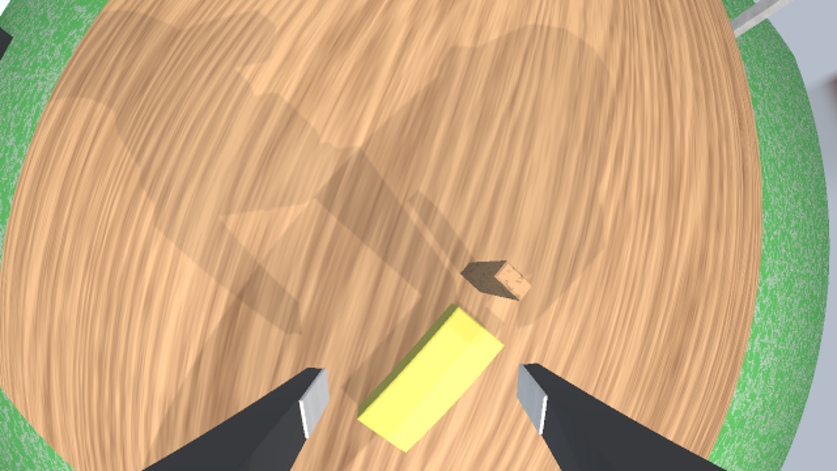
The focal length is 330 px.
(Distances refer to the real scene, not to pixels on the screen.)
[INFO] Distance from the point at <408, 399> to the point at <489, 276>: 7.0 cm
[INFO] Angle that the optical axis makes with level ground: 81°
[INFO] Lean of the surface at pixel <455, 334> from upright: 90°
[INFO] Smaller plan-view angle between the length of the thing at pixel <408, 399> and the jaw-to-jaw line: 48°
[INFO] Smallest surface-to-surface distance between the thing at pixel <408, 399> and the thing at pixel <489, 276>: 1.4 cm
